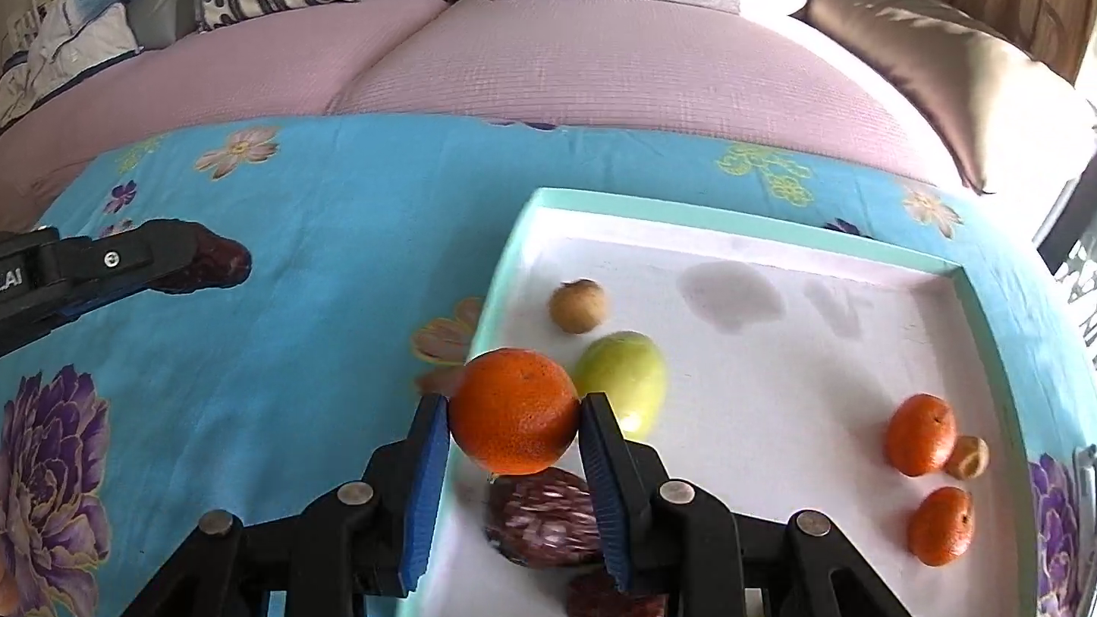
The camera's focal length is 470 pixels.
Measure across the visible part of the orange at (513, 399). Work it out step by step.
True size ≈ 3.3 cm
Opposite edges: (513, 348), (513, 474)
Size in pixels = 474 - 348 = 126 px
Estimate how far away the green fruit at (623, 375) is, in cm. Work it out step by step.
True size ≈ 3.5 cm
Opposite edges: (589, 346), (660, 406)
Size in pixels = √((660 - 589)² + (406 - 346)²) = 93 px
Distance = focal length × true size / size in pixels = 470 × 3.5 / 93 = 17.7 cm
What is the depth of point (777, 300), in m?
0.222
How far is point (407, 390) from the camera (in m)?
0.205
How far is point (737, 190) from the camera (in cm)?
28.5
